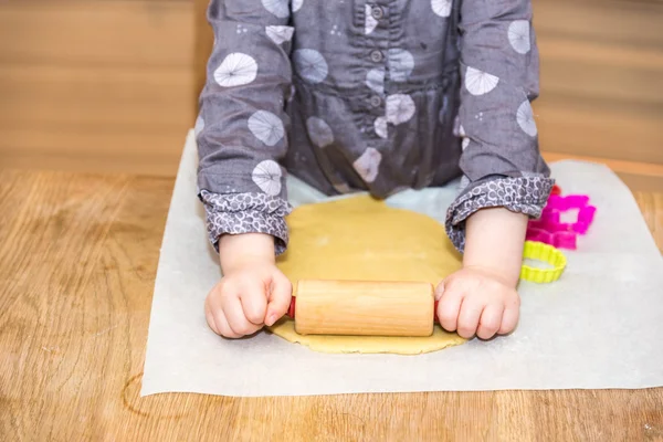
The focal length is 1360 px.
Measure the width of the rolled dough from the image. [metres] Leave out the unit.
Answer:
0.2
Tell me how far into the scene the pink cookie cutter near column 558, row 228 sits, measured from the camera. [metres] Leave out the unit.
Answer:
1.4
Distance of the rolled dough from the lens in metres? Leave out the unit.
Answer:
1.3
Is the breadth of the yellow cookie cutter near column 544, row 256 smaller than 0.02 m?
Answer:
no
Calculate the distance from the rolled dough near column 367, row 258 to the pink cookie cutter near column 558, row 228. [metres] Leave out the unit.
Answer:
0.2
